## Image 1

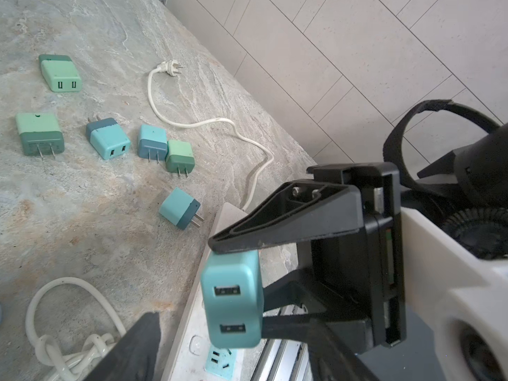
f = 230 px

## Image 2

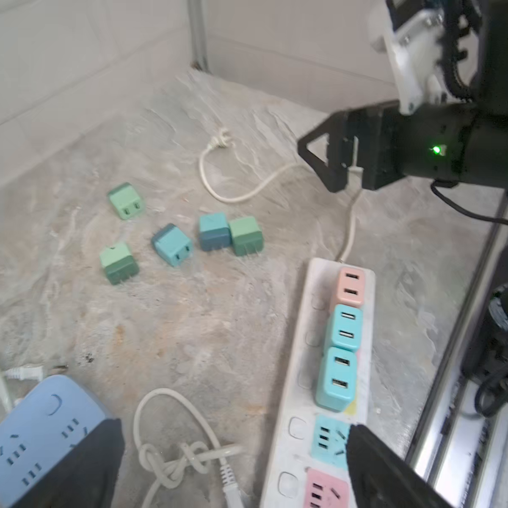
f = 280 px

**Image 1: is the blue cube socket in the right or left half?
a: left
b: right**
a

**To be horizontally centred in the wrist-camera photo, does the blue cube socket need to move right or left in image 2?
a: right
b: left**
a

